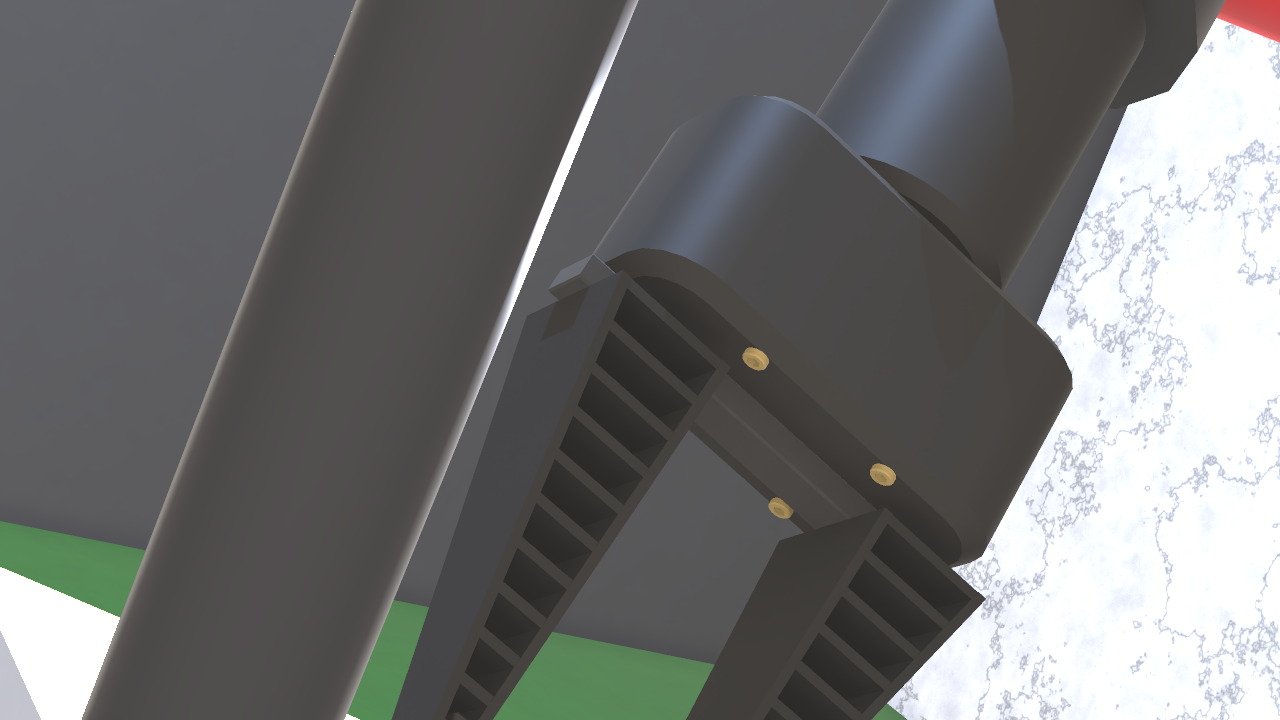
How far away does the spot at (614, 107) sit from the point where this was shot? Answer in feet. A rough figure will do. Reply in plain English.
Answer: The camera sees the spot at (614, 107) at a depth of 14 feet.
Which one is closer up, the spot at (1014, 461) or the spot at (60, 466)? Reply in plain English.
Answer: Comparing the spot at (1014, 461) with the spot at (60, 466), the nearer to the camera is the spot at (1014, 461).
I want the one farther from the camera, the spot at (849, 253) or the spot at (592, 619). Reply in plain English.
Answer: When the spot at (849, 253) and the spot at (592, 619) are compared by camera distance, the farther is the spot at (592, 619).
